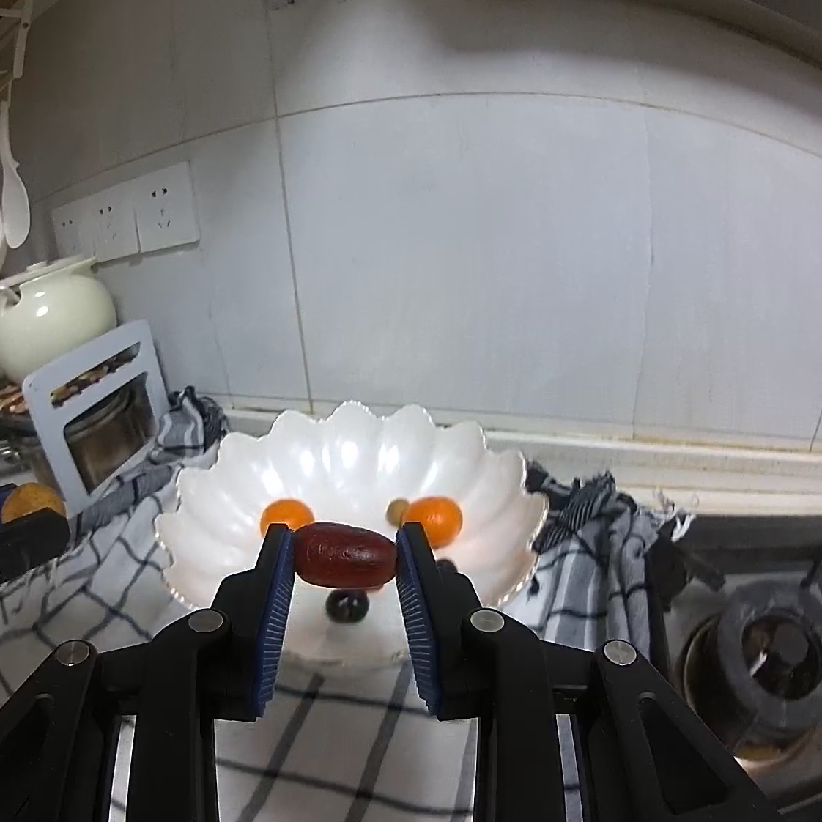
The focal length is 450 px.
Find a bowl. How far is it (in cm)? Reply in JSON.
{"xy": [338, 453], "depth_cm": 43.2}
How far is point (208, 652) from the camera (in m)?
0.071
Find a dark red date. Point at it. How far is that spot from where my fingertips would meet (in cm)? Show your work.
Where the fingertips would meet: at (348, 537), depth ≈ 12.9 cm
Dark red date: at (346, 555), depth ≈ 11.6 cm
Ahead = object depth − fingertip depth = 11.6 − 12.9 = -1.3 cm
Right of the fingertips ≈ -0.1 cm
Down from the fingertips ≈ 0.1 cm
Straight-line distance = √(ahead² + right² + down²) = √((-1.3)² + (-0.1)² + 0.1²) = 1.3 cm
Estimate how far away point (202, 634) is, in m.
0.073
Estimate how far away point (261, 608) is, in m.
0.084
